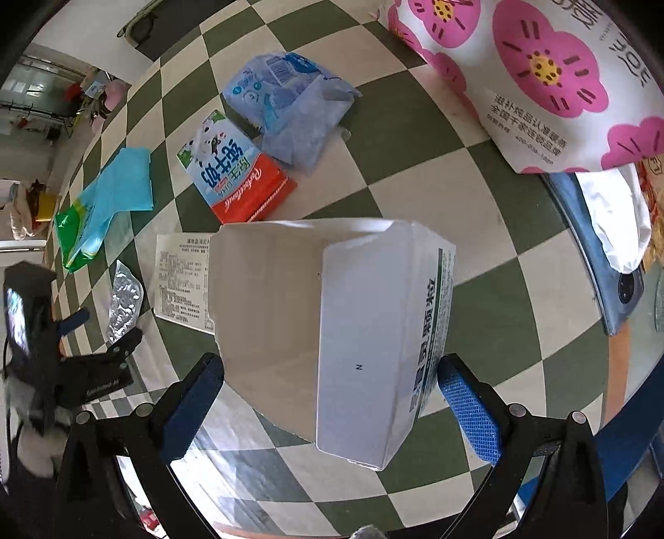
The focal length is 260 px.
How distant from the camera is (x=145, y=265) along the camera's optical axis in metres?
0.206

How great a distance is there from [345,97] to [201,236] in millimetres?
144

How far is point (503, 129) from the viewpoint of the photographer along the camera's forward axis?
112mm

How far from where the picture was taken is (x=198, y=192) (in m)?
0.185

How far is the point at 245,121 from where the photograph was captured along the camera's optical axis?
17.1 centimetres

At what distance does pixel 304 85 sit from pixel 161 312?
0.221 metres

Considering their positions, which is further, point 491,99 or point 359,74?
point 359,74

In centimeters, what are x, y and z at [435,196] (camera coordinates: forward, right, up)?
(14.5, 6.6, 5.4)

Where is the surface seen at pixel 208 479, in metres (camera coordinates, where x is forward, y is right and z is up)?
(0.212, -0.148, -0.239)

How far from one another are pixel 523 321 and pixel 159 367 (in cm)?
32.3

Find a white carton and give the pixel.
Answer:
[332, 327]

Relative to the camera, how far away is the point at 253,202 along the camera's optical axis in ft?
0.505

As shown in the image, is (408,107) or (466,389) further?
(408,107)

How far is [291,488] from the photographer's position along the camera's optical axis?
0.185 m

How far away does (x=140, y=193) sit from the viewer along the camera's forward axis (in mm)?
186

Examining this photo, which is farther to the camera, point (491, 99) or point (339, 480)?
point (339, 480)

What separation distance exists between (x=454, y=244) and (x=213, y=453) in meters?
0.293

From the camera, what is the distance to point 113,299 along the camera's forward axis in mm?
225
